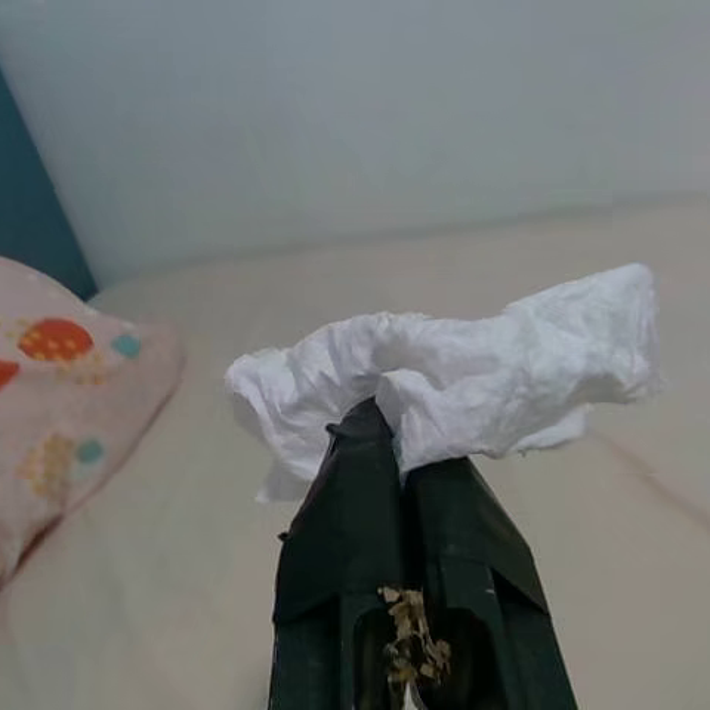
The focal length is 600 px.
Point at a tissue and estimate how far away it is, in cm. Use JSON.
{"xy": [478, 372], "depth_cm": 8.6}
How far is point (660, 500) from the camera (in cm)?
37.9
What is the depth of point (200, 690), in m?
0.34
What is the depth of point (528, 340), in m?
0.09
